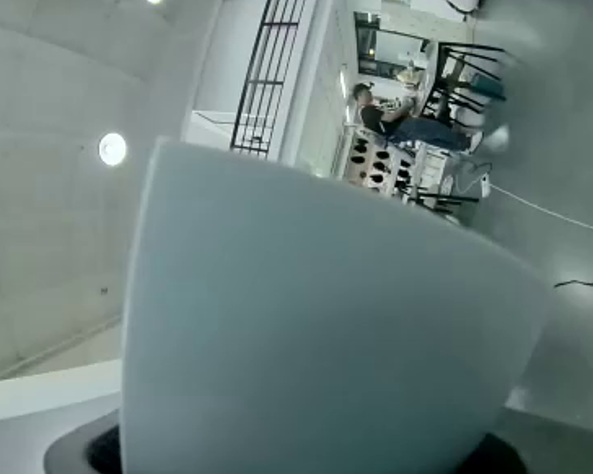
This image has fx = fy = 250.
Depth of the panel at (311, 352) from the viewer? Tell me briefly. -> Somewhere near 4.7 centimeters.
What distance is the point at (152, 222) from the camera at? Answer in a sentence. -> It's about 4.3 centimeters away.
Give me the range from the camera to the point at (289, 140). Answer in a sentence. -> The camera is 188.2 centimeters from the point at (289, 140).
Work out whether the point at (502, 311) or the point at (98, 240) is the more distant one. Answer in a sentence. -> That would be the point at (98, 240).
